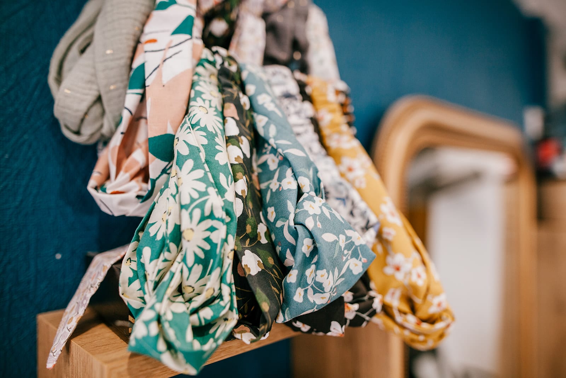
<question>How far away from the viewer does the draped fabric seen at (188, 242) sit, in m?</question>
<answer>About 0.238 metres</answer>
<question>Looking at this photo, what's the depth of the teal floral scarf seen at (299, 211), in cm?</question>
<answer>About 28.9 centimetres</answer>
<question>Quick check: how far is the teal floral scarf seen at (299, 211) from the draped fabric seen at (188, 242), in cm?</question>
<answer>About 9.2 centimetres</answer>
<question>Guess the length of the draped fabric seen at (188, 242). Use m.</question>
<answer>About 0.215 metres</answer>
